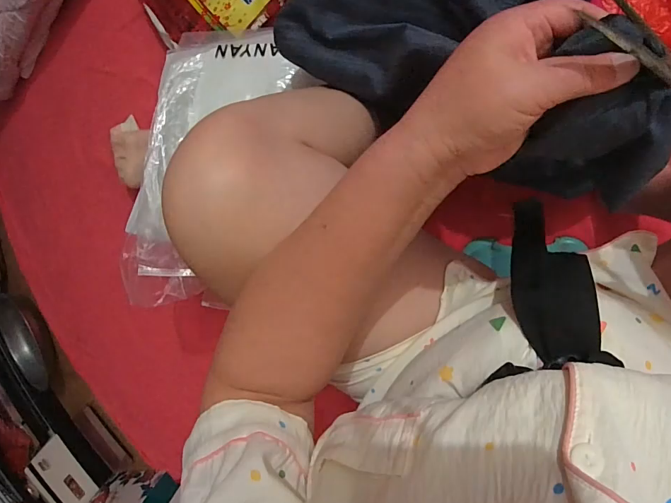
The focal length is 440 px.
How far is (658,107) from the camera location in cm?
17.1

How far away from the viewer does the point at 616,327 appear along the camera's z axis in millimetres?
249

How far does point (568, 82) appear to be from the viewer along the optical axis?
0.177m

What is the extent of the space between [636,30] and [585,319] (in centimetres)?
18.8

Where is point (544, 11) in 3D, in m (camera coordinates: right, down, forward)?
(0.100, -0.132, 0.188)

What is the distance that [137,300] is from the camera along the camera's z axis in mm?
707

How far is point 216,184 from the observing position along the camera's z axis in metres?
0.279

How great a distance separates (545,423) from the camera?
16.4 cm

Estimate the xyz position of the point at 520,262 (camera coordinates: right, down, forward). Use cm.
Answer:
(13.9, 0.8, 30.8)

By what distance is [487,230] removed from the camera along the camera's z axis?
667 mm

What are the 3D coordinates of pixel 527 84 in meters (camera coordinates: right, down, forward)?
(0.086, -0.082, 0.181)

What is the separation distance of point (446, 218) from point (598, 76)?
0.529 metres

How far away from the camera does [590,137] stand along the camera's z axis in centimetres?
20.1

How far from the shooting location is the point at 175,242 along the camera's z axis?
0.304 meters
